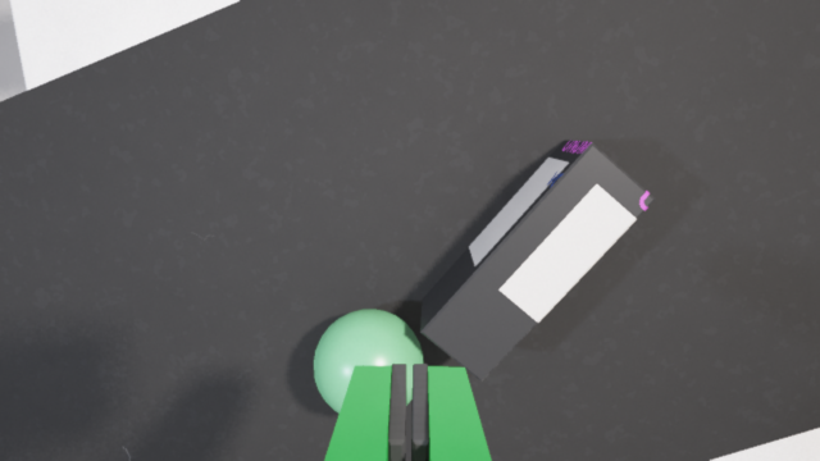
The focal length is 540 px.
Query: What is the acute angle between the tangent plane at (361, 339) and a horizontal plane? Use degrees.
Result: approx. 49°
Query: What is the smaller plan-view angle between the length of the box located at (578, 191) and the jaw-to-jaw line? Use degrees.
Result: approx. 51°
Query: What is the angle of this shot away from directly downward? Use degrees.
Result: approx. 11°
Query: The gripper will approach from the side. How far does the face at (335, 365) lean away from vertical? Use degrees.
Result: approx. 54°
